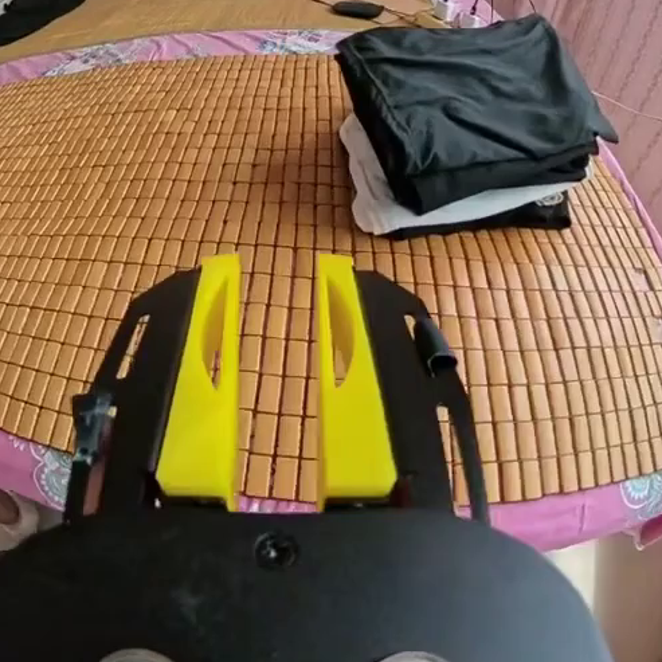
Input: Judging from the image, how far is the point at (255, 245) from the point at (416, 230)? (in metres)
Output: ~0.209 m.
Input: The point at (416, 230): less than 0.33 m from camera? Return a boolean.
Output: False
Input: So how far away from us is the point at (262, 23) in this picture? (in metres)
Output: ~0.789 m.
